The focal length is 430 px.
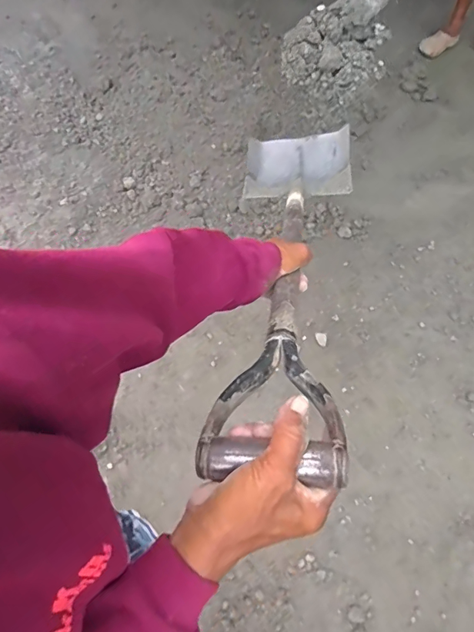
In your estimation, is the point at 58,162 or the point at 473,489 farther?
the point at 58,162

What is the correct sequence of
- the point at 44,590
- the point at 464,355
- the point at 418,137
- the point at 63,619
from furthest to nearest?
the point at 418,137 > the point at 464,355 > the point at 63,619 > the point at 44,590

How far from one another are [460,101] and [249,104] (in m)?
1.187

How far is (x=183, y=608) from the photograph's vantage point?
0.281 metres

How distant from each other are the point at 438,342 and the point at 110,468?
47.80 inches

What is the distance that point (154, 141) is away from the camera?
1.895 meters

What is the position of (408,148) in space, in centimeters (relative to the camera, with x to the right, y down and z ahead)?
(85.3, -83.4, 216.7)

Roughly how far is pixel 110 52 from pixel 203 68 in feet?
1.829

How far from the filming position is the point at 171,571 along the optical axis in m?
0.293

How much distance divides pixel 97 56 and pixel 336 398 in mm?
2125

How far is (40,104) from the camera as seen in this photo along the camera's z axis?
2.141 metres

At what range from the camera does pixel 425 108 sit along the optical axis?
2.217 meters

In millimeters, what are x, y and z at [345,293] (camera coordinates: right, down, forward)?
(418, -87, 1668)

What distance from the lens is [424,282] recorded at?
171.6 cm

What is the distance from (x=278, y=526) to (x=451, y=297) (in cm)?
164.0

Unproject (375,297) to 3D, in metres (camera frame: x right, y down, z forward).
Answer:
(0.533, -0.072, 1.668)

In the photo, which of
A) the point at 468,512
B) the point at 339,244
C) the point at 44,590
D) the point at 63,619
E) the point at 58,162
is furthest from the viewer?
the point at 58,162

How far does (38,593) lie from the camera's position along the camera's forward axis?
0.185 metres

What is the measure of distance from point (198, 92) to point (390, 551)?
5.908ft

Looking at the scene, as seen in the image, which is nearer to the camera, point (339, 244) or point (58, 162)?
point (339, 244)

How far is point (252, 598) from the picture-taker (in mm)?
1170

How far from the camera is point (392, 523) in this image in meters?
1.275
